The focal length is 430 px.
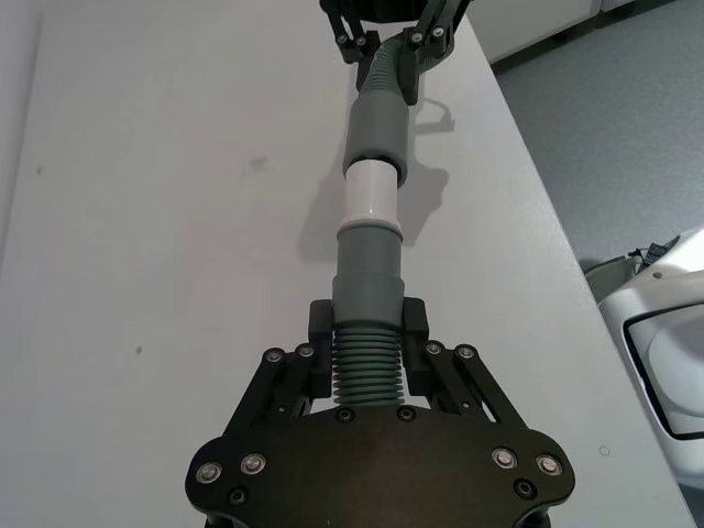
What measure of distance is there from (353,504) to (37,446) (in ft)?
0.965

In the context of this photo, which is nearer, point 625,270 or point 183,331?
point 183,331

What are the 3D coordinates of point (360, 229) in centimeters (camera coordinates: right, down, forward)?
(0.4, -1.4, 16.8)

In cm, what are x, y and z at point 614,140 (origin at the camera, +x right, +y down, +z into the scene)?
(58.8, -28.0, 95.8)

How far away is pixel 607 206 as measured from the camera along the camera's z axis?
88.9cm

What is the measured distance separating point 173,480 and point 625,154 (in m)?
1.046

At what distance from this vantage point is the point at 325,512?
8.9 cm

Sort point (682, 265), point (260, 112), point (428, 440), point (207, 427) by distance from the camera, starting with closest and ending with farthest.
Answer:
point (428, 440) → point (207, 427) → point (260, 112) → point (682, 265)

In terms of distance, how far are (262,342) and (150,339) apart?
8.7cm

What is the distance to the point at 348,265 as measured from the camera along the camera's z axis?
16.6 centimetres

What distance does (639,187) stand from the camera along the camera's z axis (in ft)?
2.923

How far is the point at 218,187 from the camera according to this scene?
36.8 cm

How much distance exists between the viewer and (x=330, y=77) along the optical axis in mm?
389

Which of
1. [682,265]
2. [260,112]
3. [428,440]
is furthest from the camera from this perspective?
[682,265]

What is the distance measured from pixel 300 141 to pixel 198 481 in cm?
30.9

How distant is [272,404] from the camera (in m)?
0.132

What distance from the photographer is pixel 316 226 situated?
0.324m

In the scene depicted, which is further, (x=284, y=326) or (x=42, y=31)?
(x=42, y=31)

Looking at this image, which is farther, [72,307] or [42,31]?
[42,31]

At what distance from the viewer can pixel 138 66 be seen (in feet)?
1.596

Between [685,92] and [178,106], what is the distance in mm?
1104

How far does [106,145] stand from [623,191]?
937 millimetres

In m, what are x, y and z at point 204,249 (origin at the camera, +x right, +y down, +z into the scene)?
(-0.116, -0.013, 0.340)
